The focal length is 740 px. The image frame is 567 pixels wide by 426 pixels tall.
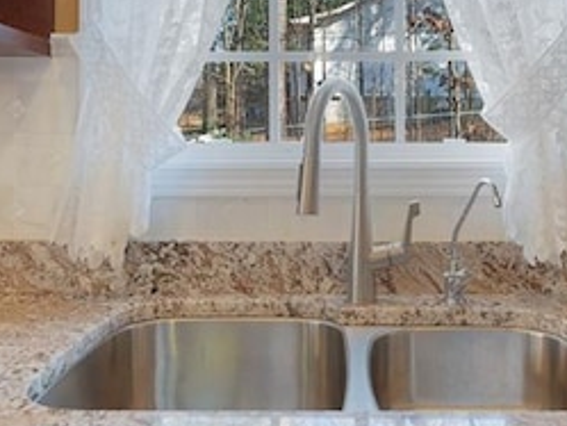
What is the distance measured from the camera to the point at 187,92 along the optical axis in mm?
1454

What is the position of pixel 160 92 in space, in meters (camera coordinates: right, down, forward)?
(-0.23, -0.24, 1.44)

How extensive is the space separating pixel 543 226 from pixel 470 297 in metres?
0.20

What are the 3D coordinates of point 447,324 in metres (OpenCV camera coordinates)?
(0.31, 0.20, 1.39)

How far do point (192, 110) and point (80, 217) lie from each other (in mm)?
358

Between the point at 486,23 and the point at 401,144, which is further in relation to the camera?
the point at 401,144

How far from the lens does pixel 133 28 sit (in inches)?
56.5

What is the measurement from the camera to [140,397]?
56.6 inches

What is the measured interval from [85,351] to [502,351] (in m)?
0.73

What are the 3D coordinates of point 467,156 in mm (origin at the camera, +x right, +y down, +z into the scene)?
(398, -124, 1568)

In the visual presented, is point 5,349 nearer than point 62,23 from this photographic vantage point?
Yes

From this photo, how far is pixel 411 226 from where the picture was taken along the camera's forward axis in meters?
1.45

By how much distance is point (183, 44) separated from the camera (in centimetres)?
144

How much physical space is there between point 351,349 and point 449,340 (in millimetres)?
189

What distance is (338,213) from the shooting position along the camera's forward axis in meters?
1.55

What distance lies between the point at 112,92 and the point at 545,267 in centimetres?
92

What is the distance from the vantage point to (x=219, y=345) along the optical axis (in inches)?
57.9

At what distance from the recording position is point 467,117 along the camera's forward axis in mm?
1621

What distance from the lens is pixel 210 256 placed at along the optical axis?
61.1 inches

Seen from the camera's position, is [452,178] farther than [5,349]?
Yes

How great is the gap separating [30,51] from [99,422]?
0.84 m
